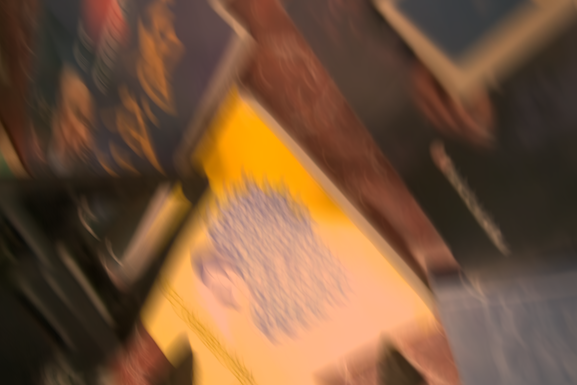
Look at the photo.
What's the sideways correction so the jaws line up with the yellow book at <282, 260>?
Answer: left by 0.1 in
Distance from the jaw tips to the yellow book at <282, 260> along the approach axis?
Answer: 2.5 in
